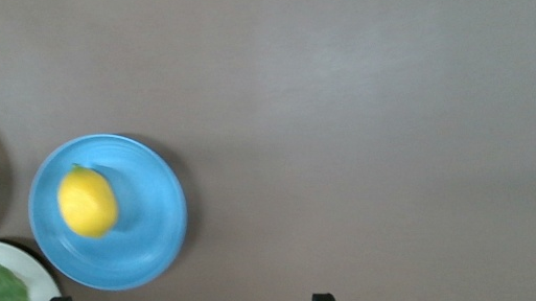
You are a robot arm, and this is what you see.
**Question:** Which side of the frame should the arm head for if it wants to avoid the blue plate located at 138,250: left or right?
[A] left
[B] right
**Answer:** [B] right

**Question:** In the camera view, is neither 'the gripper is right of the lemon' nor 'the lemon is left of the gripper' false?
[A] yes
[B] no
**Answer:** [A] yes

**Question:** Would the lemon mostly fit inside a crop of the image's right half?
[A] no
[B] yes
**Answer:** [A] no

